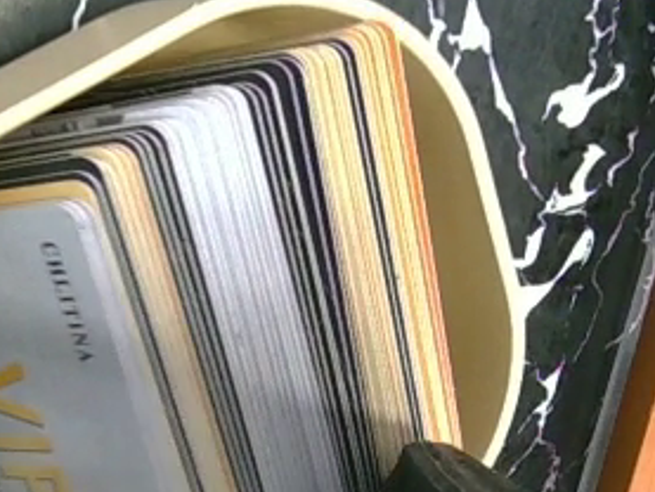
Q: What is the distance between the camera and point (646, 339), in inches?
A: Around 9.0 inches.
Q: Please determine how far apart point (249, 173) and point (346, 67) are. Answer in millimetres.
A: Close to 20 millimetres.
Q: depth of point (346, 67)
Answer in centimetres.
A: Maybe 12.6 centimetres.
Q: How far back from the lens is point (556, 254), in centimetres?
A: Maybe 22.8 centimetres.
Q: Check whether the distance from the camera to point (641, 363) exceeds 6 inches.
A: Yes.
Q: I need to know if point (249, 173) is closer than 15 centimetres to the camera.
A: Yes.
